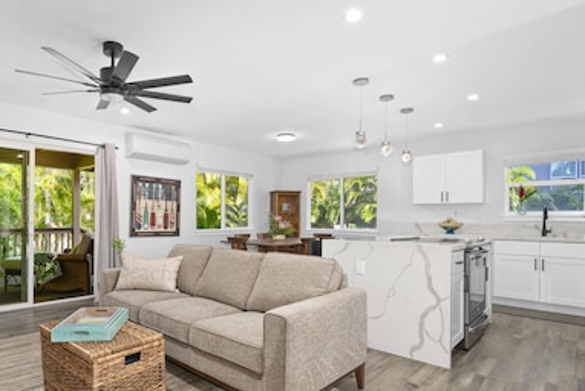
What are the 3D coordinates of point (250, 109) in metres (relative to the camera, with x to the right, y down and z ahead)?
(-0.58, -1.04, 4.74)

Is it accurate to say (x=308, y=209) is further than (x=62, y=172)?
Yes

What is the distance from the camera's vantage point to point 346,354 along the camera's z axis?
91.0 inches

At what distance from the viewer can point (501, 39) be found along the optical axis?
10.7 ft

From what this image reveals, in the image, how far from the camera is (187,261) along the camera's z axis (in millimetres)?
3413

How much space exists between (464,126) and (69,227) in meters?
6.53

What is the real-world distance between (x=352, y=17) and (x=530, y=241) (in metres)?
4.00

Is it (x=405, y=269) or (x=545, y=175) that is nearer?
(x=405, y=269)

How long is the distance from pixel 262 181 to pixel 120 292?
4978 mm

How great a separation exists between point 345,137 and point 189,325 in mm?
4713

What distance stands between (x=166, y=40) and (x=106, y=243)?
297 centimetres

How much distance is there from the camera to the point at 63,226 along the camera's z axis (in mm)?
5967

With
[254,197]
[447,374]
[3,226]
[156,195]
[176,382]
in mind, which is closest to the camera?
[176,382]

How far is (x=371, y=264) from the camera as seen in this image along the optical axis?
3.35 meters

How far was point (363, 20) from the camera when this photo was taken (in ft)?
9.15

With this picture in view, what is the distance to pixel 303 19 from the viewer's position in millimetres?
2708

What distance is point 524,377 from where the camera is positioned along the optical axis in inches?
116

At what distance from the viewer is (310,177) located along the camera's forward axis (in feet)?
26.0

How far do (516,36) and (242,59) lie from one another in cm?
204

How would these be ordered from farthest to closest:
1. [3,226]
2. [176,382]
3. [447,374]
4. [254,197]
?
[254,197]
[3,226]
[447,374]
[176,382]

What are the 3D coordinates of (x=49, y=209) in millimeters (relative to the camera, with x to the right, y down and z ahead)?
(-4228, 234, 5799)

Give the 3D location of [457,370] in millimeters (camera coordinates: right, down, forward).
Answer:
(1188, 1329, 2964)

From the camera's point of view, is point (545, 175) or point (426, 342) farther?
point (545, 175)
